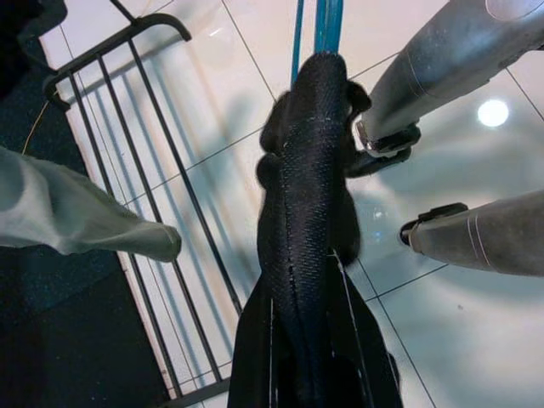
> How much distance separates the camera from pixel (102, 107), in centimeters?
107.0
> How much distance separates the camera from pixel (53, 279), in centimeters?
100.3
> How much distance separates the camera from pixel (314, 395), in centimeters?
6.9
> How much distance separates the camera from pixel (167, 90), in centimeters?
103.0
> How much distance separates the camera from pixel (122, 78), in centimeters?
106.9
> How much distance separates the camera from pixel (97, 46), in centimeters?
93.6
